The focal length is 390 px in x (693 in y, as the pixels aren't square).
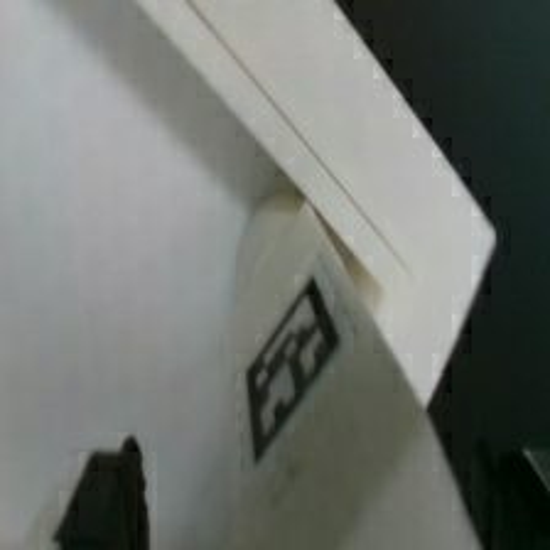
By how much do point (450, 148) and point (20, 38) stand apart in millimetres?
143

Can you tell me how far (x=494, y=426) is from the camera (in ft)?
0.565

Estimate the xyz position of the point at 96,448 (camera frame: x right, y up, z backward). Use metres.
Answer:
(-0.066, -0.036, -0.140)

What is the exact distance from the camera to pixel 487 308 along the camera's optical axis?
0.527 feet

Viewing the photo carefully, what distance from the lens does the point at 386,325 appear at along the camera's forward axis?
0.121 metres

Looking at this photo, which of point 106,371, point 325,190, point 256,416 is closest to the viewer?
point 256,416

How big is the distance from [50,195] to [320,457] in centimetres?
10.4

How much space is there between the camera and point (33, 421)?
0.442 ft

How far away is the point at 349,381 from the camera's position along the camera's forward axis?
2.53 inches

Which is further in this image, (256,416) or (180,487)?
(180,487)

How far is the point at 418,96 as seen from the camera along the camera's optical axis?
5.48 inches

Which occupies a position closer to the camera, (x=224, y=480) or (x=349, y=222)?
(x=349, y=222)

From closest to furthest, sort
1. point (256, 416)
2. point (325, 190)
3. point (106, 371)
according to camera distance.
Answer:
point (256, 416) → point (325, 190) → point (106, 371)

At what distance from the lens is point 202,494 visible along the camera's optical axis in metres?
0.151

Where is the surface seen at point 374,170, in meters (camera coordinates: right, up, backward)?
(0.027, 0.016, -0.111)

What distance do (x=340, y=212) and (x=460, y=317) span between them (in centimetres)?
4.6

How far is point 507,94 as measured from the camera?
14.5 centimetres

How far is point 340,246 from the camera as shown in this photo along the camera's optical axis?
0.386ft

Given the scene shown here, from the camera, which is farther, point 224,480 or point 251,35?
point 224,480

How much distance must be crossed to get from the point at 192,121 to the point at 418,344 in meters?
0.083

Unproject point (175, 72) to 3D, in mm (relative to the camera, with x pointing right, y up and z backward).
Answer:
(-32, 35, -122)

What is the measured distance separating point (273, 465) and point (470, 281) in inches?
3.30
